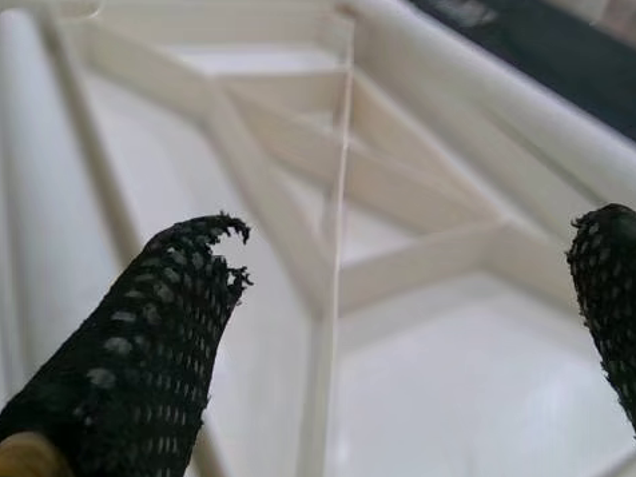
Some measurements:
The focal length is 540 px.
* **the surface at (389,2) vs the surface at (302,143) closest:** The surface at (302,143).
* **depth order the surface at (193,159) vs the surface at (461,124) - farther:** The surface at (461,124).
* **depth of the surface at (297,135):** 31 cm.
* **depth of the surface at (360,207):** 30 cm.
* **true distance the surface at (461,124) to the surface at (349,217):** 13 cm.
